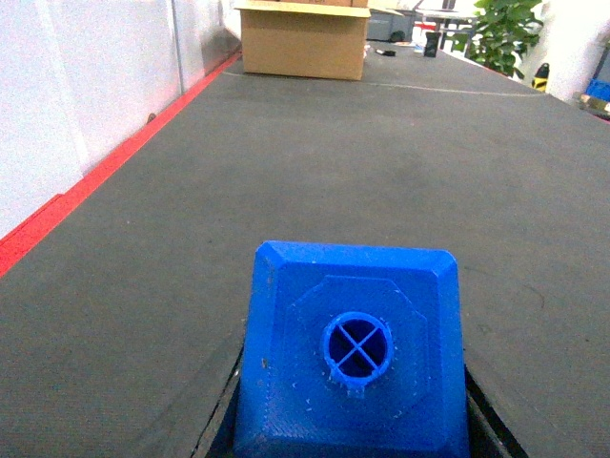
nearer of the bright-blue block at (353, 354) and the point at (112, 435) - The bright-blue block at (353, 354)
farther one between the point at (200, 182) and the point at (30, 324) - The point at (200, 182)
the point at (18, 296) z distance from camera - 0.41 metres
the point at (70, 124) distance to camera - 0.64 metres
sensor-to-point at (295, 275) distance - 0.07 metres
